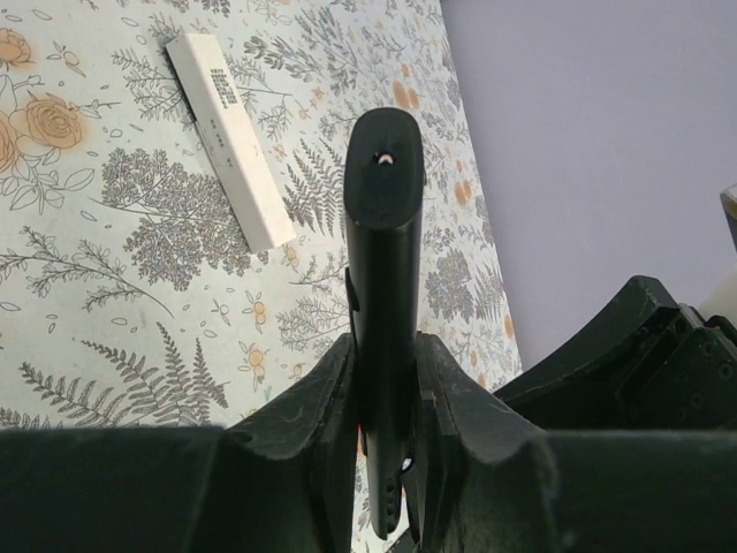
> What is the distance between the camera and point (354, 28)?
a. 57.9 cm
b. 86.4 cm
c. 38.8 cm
a. 57.9 cm
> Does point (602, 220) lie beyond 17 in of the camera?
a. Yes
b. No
a. Yes
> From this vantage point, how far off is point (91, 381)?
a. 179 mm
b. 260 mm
b. 260 mm
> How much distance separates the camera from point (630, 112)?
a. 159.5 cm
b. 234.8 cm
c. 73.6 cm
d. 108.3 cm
c. 73.6 cm
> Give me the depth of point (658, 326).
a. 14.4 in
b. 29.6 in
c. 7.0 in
c. 7.0 in
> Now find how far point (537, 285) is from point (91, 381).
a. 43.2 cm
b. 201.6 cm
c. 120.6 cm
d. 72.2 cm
d. 72.2 cm
